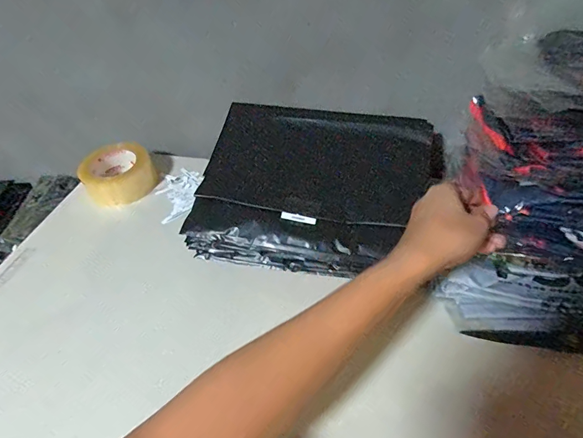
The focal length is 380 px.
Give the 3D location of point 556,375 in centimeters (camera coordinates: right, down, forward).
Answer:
(27.0, 15.9, 38.7)

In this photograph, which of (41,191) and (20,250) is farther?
(41,191)

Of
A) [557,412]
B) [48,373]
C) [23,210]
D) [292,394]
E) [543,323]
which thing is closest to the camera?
[292,394]

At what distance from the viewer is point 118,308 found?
56.9cm

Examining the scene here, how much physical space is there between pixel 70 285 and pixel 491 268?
56.7 cm

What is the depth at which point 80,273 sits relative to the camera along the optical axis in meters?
0.559

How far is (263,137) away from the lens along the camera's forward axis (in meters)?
0.564

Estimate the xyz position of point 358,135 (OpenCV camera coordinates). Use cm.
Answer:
(10.0, -12.4, 56.4)

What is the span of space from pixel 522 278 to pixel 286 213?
0.293 metres

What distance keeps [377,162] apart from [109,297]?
444mm

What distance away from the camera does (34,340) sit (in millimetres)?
510

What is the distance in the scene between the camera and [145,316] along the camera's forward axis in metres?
0.586

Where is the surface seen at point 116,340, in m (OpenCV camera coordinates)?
(-0.259, 0.179, 0.562)

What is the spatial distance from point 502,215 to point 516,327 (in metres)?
0.131

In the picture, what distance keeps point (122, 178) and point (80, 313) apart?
0.726 feet

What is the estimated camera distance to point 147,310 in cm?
58.9

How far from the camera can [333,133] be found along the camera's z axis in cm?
57.1

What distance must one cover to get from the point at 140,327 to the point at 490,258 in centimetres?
49.8

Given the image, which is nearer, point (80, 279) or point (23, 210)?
point (80, 279)

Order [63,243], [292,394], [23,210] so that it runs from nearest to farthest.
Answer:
1. [292,394]
2. [63,243]
3. [23,210]

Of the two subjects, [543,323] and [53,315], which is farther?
[53,315]

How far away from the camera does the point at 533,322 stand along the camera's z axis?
42.8 centimetres

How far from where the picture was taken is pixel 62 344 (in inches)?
20.74
